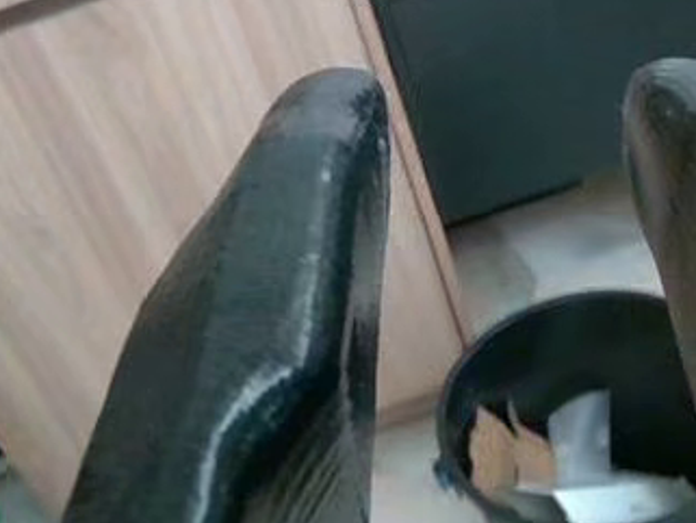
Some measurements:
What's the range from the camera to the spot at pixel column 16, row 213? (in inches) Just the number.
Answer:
35.7
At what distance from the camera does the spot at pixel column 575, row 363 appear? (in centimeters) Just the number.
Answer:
91.5
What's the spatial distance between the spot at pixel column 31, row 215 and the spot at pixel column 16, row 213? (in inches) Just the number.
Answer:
0.6
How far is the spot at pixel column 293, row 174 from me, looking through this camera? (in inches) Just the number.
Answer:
2.8
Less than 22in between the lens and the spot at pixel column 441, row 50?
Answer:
No.
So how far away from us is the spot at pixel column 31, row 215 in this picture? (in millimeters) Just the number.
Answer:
909
